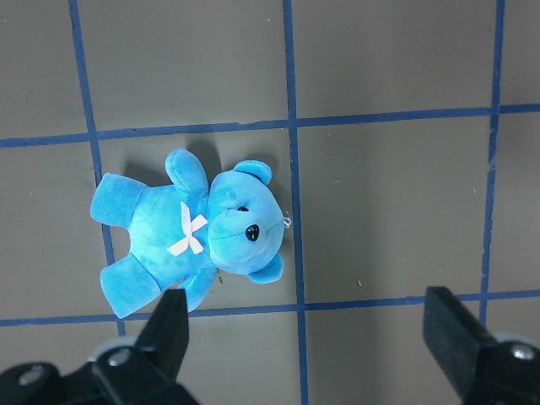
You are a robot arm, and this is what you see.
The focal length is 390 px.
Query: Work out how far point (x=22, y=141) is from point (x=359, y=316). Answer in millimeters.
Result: 469 mm.
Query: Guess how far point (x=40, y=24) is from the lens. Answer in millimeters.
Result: 450 mm.
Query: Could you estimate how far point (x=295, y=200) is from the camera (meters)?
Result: 0.478 m.
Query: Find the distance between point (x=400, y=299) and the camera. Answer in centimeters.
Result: 49.7 cm.
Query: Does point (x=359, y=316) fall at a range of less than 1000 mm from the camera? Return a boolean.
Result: True
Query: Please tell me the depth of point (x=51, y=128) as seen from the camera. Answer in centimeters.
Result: 46.6 cm.
